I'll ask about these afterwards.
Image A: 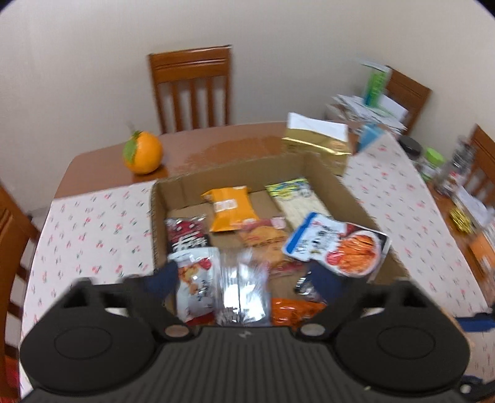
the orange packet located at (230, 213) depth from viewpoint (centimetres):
30.0
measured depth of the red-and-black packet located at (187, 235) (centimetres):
28.0
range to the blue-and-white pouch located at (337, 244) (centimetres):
24.2
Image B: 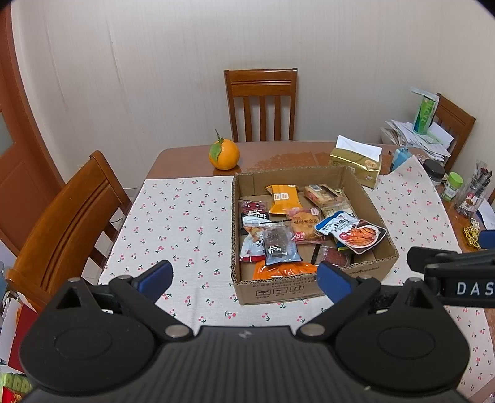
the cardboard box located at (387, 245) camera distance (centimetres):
31.3
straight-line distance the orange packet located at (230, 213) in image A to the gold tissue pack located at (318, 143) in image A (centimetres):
22.2
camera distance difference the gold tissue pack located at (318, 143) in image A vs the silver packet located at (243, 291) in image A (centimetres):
18.0
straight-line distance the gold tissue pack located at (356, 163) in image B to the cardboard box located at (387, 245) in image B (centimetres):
24.8
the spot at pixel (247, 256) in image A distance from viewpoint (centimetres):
24.8
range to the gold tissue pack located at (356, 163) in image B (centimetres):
49.4
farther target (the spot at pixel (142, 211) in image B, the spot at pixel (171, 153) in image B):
spot at pixel (171, 153) in image B
